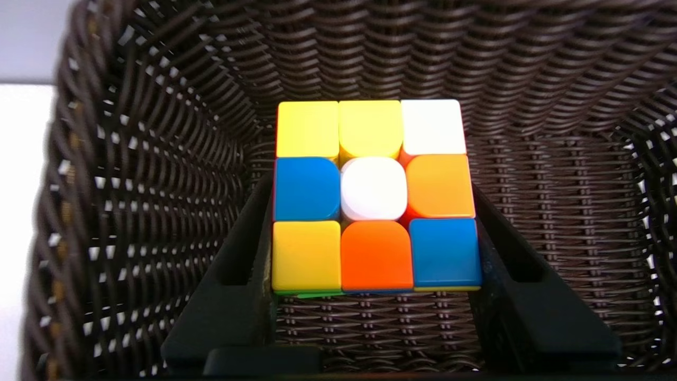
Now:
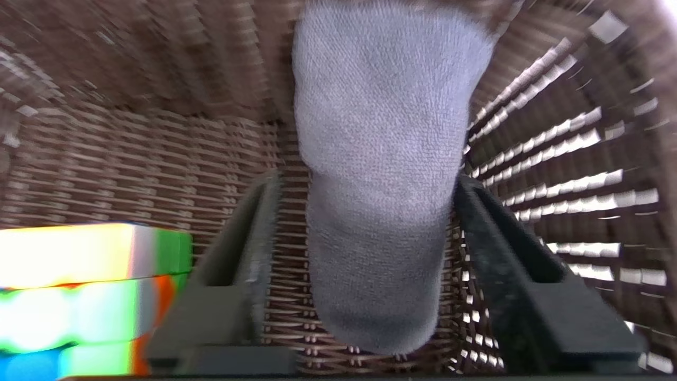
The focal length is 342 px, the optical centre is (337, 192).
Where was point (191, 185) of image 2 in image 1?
hidden
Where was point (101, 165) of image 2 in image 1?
hidden
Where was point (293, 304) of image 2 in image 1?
hidden
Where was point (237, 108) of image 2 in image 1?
hidden
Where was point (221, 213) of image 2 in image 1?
hidden
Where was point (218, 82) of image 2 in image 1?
hidden
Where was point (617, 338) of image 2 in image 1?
on the gripper
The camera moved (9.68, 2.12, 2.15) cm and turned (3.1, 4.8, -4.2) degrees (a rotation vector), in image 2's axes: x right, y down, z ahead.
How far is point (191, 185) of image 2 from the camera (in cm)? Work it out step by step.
Same point in image 1: hidden, so can't triangulate
Depth by eye ≈ 18.1 cm
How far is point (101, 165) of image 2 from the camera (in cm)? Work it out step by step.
Same point in image 1: hidden, so can't triangulate
Depth by eye ≈ 17.9 cm
